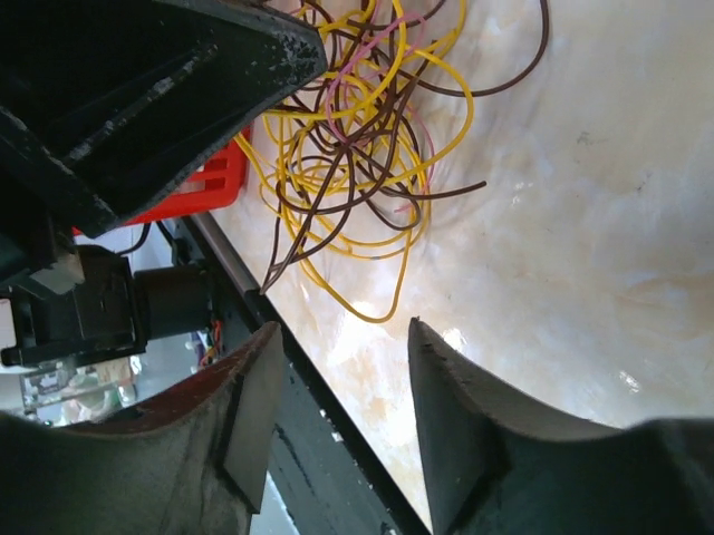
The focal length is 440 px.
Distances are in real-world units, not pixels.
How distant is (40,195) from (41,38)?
3.4 centimetres

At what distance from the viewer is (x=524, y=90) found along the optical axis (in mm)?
151

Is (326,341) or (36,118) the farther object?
(326,341)

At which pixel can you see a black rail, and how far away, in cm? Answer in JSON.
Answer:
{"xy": [335, 424], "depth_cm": 28.3}

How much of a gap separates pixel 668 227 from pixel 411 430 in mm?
151

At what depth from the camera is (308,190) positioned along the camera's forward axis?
253mm

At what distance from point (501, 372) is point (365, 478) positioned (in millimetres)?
131

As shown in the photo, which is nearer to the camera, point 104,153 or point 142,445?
point 142,445

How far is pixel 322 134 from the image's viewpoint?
23.1 centimetres

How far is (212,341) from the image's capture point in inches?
16.70

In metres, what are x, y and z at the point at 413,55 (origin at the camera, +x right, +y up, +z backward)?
(0.023, 0.090, -0.180)

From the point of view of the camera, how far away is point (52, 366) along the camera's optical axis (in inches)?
12.30

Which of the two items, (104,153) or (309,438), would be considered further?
(309,438)

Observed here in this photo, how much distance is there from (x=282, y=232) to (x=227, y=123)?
0.578 feet

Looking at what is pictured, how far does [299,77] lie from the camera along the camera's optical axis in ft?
0.437

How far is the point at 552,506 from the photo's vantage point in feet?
0.169

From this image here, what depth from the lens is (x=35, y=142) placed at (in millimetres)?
93

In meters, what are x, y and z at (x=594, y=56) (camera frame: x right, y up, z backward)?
(0.072, 0.066, -0.132)
